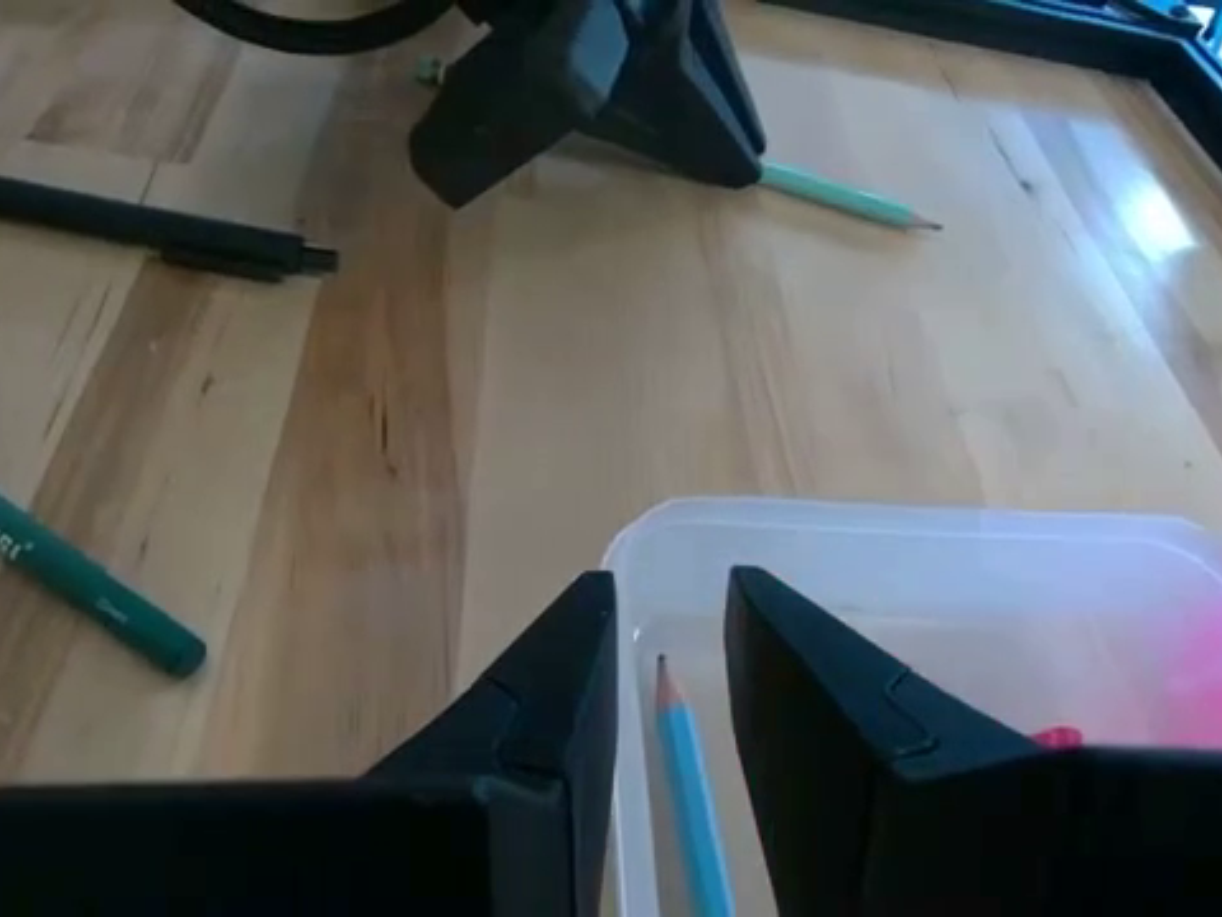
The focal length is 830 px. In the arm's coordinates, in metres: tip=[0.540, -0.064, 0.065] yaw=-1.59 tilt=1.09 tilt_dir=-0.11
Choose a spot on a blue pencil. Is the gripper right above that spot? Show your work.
Blue pencil: pixel (686, 780)
Where the gripper would land: (587, 773)
Gap right in the picture ≈ 0.017 m
Gap up in the picture ≈ -0.002 m
Picture right, in the arm's axes = (cos(yaw), sin(yaw)) = (cos(-1.59), sin(-1.59)) = (-0.019, -1.000)
Picture up, in the arm's axes = (-sin(yaw), cos(yaw)) = (1.000, -0.019)
Move = gap right × picture right + gap up × picture up = 0.017 × (-0.019, -1.000) + (-0.002) × (1.000, -0.019) = (-0.002, -0.017) m
Goal = tip + move = (0.540, -0.064) + (-0.002, -0.017) = (0.538, -0.081) m
Length of the move = √((-0.002)² + (-0.017)²) = 0.017 m
Lined up (within 0.02 m)? 0.017 < 0.02, so yes
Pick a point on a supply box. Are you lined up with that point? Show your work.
Supply box: pixel (958, 635)
Where the gripper would land: (587, 773)
Gap right in the picture ≈ 0.079 m
Gap up in the picture ≈ 0.032 m
Picture right, in the arm's axes = (cos(yaw), sin(yaw)) = (cos(-1.59), sin(-1.59)) = (-0.019, -1.000)
Picture up, in the arm's axes = (-sin(yaw), cos(yaw)) = (1.000, -0.019)
Move = gap right × picture right + gap up × picture up = 0.079 × (-0.019, -1.000) + 0.032 × (1.000, -0.019) = (0.030, -0.080) m
Goal = tip + move = (0.540, -0.064) + (0.030, -0.080) = (0.570, -0.144) m
Length of the move = √(0.030² + (-0.080)²) = 0.085 m
Lined up (within 0.02 m)? 0.085 ≥ 0.02, so no
